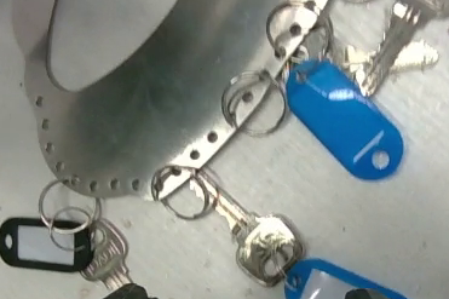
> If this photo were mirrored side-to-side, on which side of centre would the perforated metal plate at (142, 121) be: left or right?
Right.
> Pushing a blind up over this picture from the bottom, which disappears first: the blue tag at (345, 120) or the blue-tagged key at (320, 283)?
The blue-tagged key.
